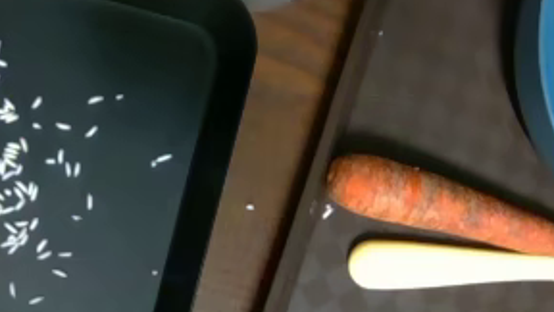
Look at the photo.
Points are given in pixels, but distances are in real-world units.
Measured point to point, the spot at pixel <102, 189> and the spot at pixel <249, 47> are 92 millimeters apart.
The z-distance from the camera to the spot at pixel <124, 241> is 277 millimeters.
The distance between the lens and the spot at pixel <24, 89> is 263 millimeters.
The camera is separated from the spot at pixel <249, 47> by 252 millimeters.
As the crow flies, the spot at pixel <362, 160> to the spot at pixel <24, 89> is 153 millimeters.
